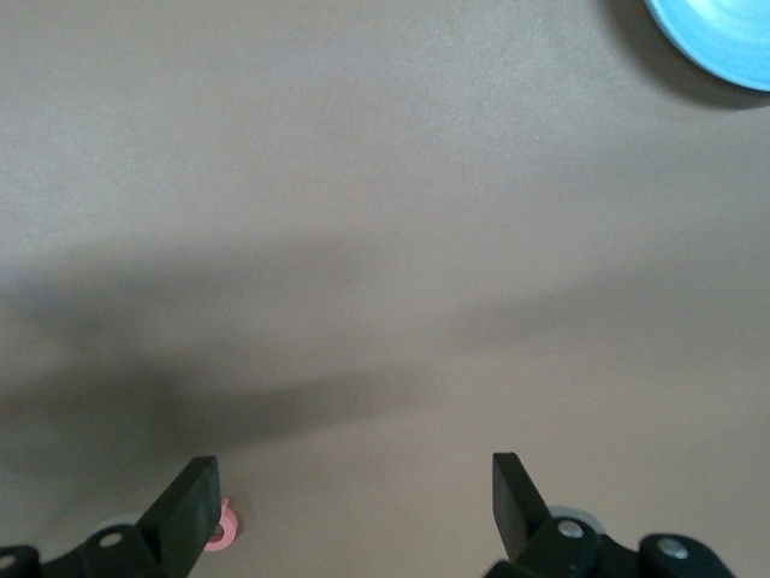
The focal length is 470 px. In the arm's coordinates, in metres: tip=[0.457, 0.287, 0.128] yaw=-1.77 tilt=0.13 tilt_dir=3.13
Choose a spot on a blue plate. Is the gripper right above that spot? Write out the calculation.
Blue plate: at (723, 35)
Where the gripper would land: (362, 334)
Offset right in the picture: about 0.201 m
Offset up in the picture: about 0.168 m
Picture right, in the arm's axes = (cos(yaw), sin(yaw)) = (cos(-1.77), sin(-1.77)) = (-0.198, -0.980)
Picture up, in the arm's axes = (-sin(yaw), cos(yaw)) = (0.980, -0.198)
Move = offset right * picture right + offset up * picture up = 0.201 * (-0.198, -0.980) + 0.168 * (0.980, -0.198) = (0.125, -0.230) m
Goal = tip + move = (0.457, 0.287) + (0.125, -0.230) = (0.582, 0.057) m
Length of the move = sqrt(0.125^2 + (-0.230)^2) = 0.262 m
Lined up (within 0.02 m)? 0.262 >= 0.02, so no
